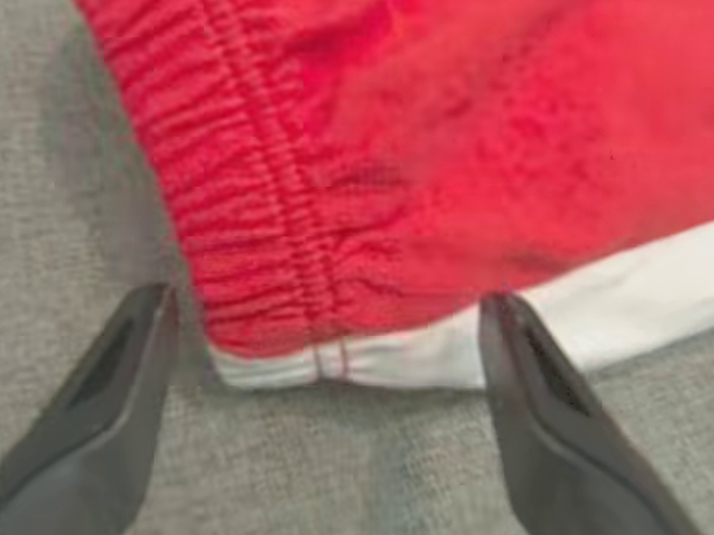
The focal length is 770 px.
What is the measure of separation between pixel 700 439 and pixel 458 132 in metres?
0.08

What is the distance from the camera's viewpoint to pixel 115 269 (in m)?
0.12

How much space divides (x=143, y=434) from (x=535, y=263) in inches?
2.50

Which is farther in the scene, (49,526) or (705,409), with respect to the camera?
(705,409)

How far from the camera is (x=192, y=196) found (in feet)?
0.33

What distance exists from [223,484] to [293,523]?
12 mm

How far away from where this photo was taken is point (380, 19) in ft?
0.36

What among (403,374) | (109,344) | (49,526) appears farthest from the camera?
(403,374)

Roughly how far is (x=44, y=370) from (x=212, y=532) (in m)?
0.03

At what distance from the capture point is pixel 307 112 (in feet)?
0.34

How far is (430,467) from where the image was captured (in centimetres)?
12.1

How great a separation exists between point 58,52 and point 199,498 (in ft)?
0.26

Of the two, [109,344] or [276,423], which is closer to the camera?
[109,344]

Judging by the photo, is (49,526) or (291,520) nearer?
(49,526)

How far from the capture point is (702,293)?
13.2 cm

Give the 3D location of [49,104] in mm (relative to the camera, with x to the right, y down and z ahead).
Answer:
(-51, -27, 123)

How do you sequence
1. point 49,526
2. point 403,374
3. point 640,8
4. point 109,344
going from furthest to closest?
point 640,8 > point 403,374 > point 109,344 > point 49,526

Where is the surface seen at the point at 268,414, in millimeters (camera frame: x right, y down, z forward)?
(-13, 22, 114)

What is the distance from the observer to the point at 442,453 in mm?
122

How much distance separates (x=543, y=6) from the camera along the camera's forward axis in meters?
0.12

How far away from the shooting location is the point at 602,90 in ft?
0.41

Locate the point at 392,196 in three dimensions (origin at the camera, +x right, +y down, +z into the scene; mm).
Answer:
(5, -10, 107)

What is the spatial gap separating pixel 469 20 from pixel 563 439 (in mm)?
67
